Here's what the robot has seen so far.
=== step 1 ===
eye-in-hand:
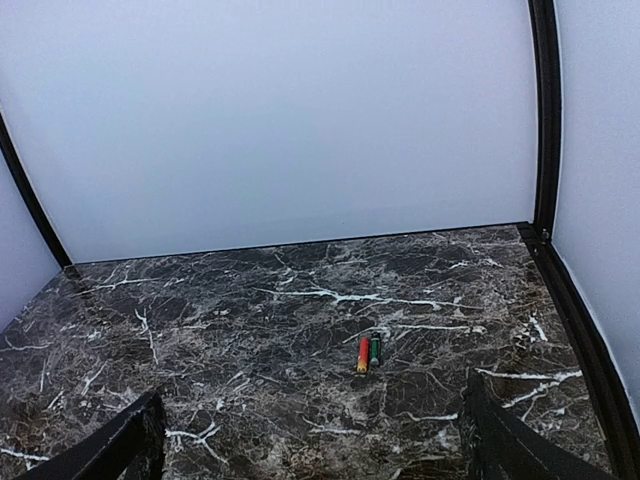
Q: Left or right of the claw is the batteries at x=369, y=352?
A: Pretty sure it's right.
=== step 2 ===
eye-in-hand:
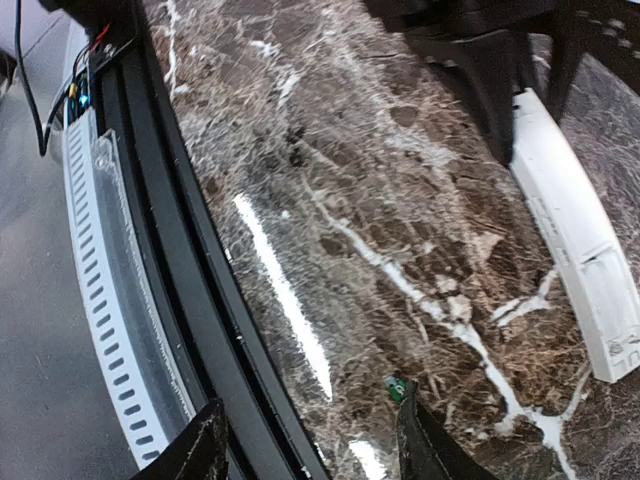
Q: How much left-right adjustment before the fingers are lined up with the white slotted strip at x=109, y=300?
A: It comes to 0.140 meters left.
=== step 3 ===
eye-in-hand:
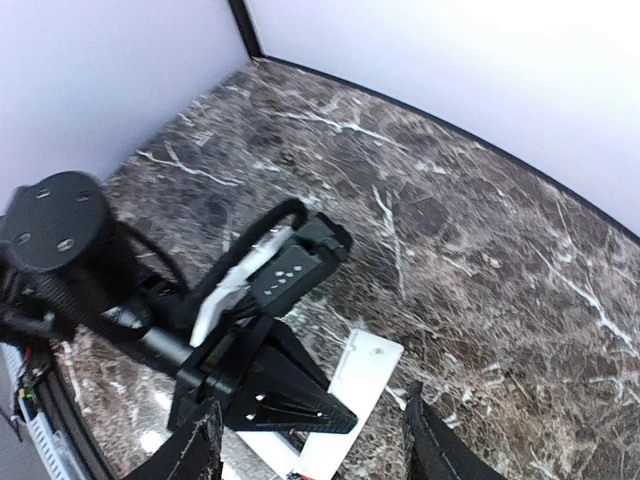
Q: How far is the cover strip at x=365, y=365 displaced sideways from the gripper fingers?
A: Maybe 0.031 meters right.
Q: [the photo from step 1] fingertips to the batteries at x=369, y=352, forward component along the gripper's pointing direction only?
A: 0.210 meters forward.
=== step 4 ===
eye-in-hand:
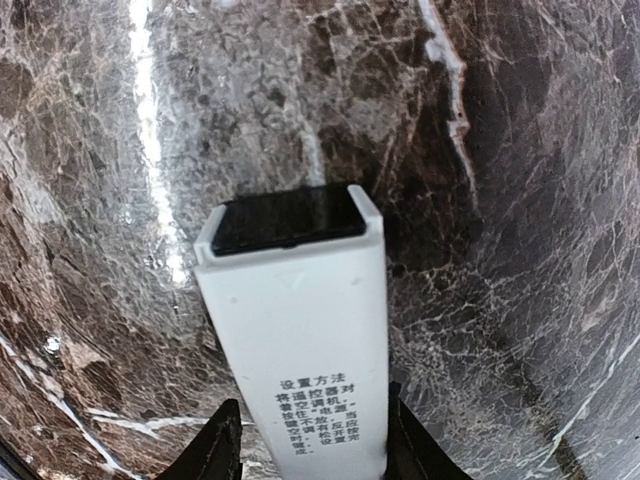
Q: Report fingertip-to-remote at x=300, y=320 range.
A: The fingertips are 0.056 meters from the remote at x=300, y=320.
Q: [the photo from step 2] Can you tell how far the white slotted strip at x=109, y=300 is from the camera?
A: Close to 0.208 meters.
